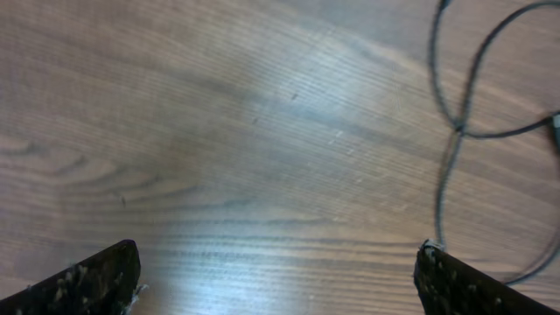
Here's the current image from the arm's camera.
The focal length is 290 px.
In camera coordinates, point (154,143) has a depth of 239 millimeters.
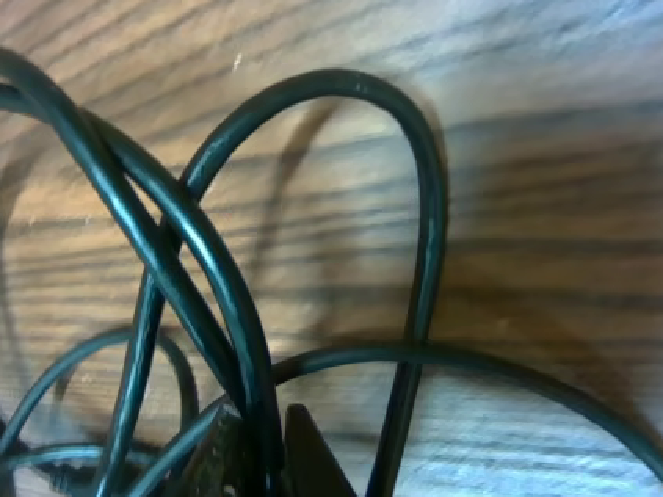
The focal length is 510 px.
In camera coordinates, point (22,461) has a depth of 161 millimeters.
